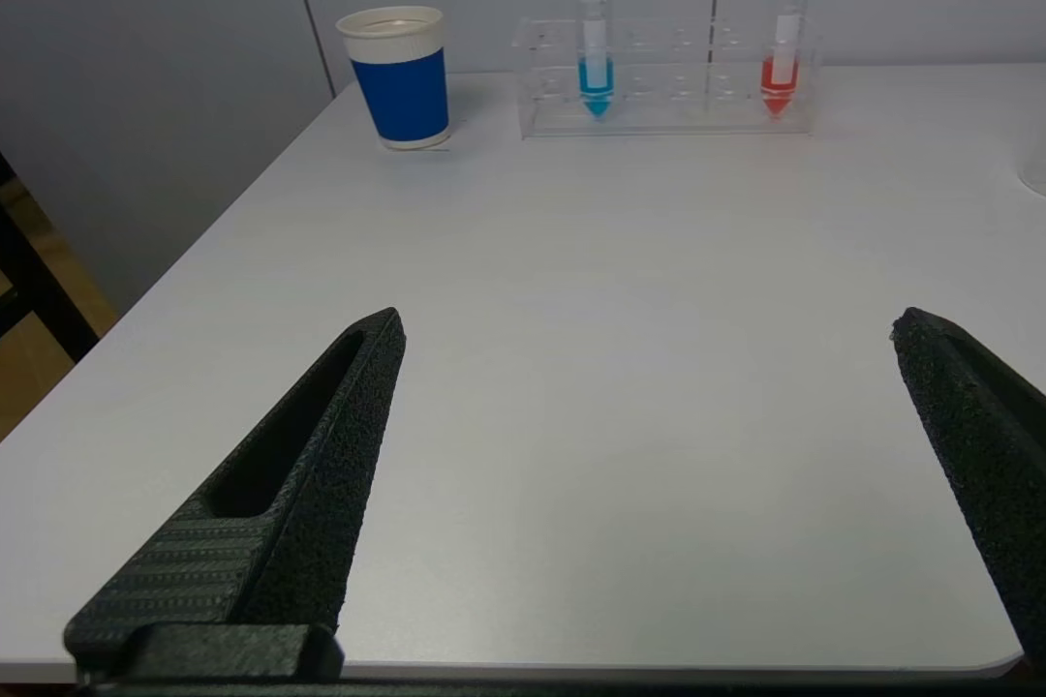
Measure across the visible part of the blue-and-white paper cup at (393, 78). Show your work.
Physical span: about 6.5 cm
Edges: (358, 81), (444, 75)
Span in the image = sqrt((444 - 358)^2 + (81 - 75)^2) = 86 px
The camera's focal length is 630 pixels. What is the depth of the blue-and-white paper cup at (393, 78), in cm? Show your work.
Distance = focal length * physical span / span in the image = 630 * 6.5 / 86 = 47.6 cm
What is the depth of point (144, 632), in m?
0.06
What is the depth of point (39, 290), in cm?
85.9
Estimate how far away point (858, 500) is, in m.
0.24
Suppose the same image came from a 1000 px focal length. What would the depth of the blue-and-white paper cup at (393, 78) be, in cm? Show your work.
Distance = focal length * physical span / span in the image = 1000 * 6.5 / 86 = 75.6 cm
